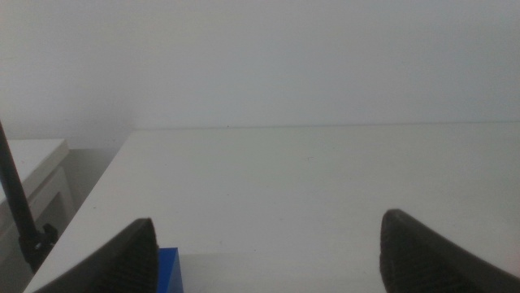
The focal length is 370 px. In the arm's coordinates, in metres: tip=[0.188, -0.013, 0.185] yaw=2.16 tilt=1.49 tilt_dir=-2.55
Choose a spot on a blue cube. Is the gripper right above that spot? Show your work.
Blue cube: at (169, 269)
Going straight down, the gripper lands: below the image
Error right in the image ≈ -0.072 m
Error up in the image ≈ 0.120 m
Image right, in the arm's axes = (cos(yaw), sin(yaw)) = (cos(2.16), sin(2.16)) = (-0.556, 0.831)
Image up, in the arm's axes = (-sin(yaw), cos(yaw)) = (-0.831, -0.556)
Move = error right × image right + error up × image up = -0.072 × (-0.556, 0.831) + 0.120 × (-0.831, -0.556) = (-0.060, -0.127) m
New position = tip + move = (0.188, -0.013) + (-0.060, -0.127) = (0.128, -0.140) m
Distance to move = √((-0.060)² + (-0.127)²) = 0.140 m
Lined up (within 0.02 m)? 0.140 ≥ 0.02, so no
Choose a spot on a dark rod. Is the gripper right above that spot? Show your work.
Dark rod: at (17, 203)
Going straight down, the gripper lands: below the image
Error right in the image ≈ -0.283 m
Error up in the image ≈ 0.264 m
Image right, in the arm's axes = (cos(yaw), sin(yaw)) = (cos(2.16), sin(2.16)) = (-0.556, 0.831)
Image up, in the arm's axes = (-sin(yaw), cos(yaw)) = (-0.831, -0.556)
Move = error right × image right + error up × image up = -0.283 × (-0.556, 0.831) + 0.264 × (-0.831, -0.556) = (-0.062, -0.382) m
New position = tip + move = (0.188, -0.013) + (-0.062, -0.382) = (0.126, -0.395) m
Distance to move = √((-0.062)² + (-0.382)²) = 0.387 m
Lined up (within 0.02 m)? 0.387 ≥ 0.02, so no
